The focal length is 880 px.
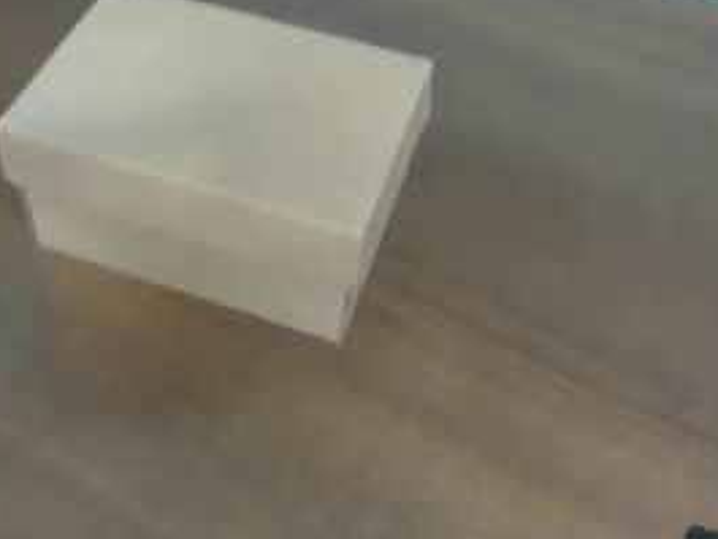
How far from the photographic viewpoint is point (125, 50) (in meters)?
0.47

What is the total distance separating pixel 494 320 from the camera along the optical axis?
0.52 meters

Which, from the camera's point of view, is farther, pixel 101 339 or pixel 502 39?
pixel 502 39

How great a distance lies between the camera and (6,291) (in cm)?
49.0

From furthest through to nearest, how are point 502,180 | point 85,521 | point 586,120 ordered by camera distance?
point 586,120, point 502,180, point 85,521

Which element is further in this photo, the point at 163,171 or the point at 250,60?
the point at 250,60

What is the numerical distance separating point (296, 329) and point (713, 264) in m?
0.26

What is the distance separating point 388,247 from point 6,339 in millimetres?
230

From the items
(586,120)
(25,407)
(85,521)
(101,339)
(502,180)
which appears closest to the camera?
(85,521)

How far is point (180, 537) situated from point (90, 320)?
13.7cm

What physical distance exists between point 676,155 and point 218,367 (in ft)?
1.14

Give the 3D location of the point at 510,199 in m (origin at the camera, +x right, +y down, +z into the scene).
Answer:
(0.095, -0.045, 0.577)

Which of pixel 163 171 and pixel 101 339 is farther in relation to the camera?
pixel 101 339

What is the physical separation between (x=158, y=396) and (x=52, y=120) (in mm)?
155

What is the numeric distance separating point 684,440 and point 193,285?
0.28 m

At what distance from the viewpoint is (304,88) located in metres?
0.47

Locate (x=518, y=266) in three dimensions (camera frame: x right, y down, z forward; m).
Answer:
(0.094, -0.002, 0.545)

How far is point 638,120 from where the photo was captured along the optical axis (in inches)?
25.04

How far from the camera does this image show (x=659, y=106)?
649 mm

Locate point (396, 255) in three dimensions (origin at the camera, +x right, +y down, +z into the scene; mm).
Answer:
(21, -8, 538)

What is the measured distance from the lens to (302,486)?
1.452 feet

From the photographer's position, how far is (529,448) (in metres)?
0.47

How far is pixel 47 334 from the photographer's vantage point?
1.562 ft
